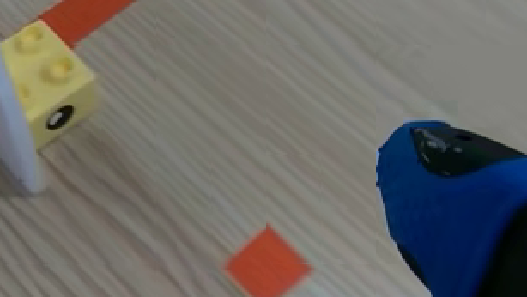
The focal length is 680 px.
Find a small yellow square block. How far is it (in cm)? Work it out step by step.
Location: (55, 83)
Edge pixels: (32, 24), (71, 127)
Size in the image = √((71 - 32)² + (127 - 24)²) = 110 px
True size ≈ 3.6 cm
Depth = focal length · true size / size in the image = 680 · 3.6 / 110 = 22.3 cm
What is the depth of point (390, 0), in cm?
25.4
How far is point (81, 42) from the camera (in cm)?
24.6
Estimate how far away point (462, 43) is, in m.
0.244
